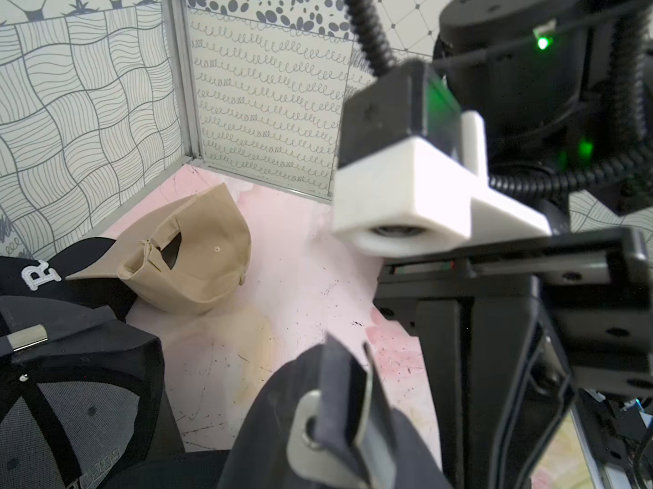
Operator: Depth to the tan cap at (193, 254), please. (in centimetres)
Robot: 43.7 centimetres
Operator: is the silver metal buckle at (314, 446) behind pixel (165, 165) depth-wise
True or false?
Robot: false
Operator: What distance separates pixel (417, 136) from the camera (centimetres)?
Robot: 7.7 centimetres
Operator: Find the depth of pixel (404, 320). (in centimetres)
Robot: 16.9 centimetres
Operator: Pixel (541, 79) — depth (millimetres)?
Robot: 135 millimetres
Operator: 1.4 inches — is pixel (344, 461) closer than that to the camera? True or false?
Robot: false
